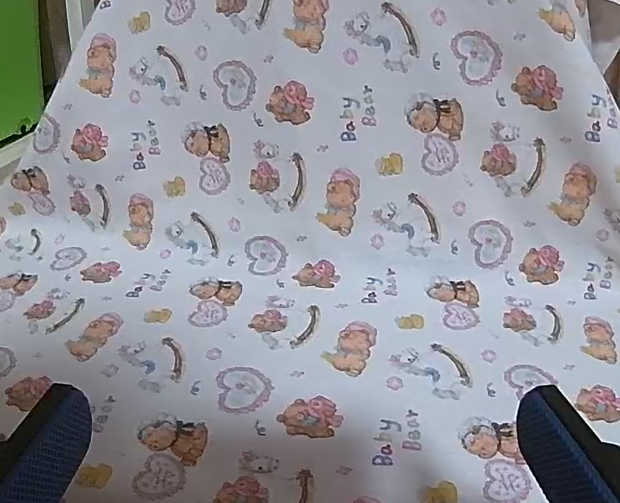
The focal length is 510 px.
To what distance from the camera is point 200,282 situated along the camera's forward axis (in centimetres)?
36.7

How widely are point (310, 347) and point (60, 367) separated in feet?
0.515

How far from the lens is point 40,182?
15.31 inches

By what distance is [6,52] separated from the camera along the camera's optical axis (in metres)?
0.526

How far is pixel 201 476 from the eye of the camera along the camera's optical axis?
0.742 feet

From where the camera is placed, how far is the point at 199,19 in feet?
1.091

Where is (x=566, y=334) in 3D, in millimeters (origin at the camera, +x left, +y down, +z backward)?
(-170, 55, -308)

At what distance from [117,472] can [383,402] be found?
144mm

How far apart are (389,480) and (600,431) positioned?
123 mm

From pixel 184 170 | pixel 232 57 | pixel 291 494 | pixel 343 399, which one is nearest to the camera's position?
pixel 291 494

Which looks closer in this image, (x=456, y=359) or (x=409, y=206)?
(x=456, y=359)

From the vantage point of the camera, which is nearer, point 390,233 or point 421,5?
point 421,5

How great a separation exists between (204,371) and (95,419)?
2.75 inches

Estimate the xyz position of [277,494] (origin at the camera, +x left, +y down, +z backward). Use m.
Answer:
(0.015, 0.113, -0.219)

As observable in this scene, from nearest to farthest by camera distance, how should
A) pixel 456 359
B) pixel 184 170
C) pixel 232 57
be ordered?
pixel 456 359
pixel 232 57
pixel 184 170

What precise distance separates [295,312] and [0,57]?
0.504m

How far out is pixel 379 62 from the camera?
0.317 meters

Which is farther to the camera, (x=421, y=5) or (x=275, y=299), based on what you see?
(x=275, y=299)

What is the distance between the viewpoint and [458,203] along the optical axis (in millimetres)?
346

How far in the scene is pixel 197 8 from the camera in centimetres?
33.0

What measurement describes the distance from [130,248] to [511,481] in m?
0.327

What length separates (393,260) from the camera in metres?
0.369

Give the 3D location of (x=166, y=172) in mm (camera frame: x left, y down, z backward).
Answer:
(112, -62, -386)
